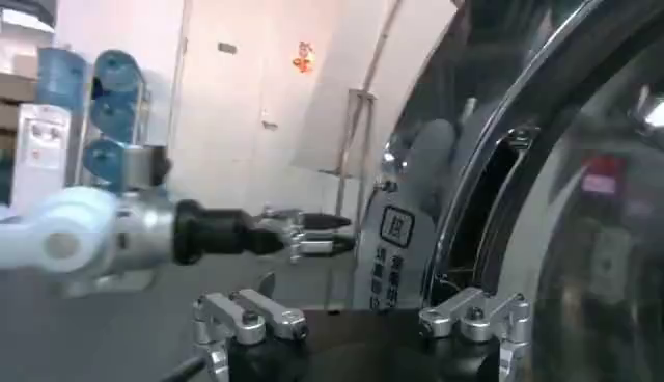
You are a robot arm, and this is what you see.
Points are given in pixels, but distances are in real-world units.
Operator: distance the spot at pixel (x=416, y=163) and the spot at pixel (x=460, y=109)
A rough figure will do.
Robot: Approx. 4 centimeters
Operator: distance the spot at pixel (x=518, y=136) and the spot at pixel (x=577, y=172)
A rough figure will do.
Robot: Approx. 5 centimeters
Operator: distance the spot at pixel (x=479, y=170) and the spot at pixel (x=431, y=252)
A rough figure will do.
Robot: Approx. 5 centimeters
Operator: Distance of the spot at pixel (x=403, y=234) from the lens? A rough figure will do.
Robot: Approx. 19 centimeters
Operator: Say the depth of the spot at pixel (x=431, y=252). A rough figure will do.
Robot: Approx. 19 centimeters
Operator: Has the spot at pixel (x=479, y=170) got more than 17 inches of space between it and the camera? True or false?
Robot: False
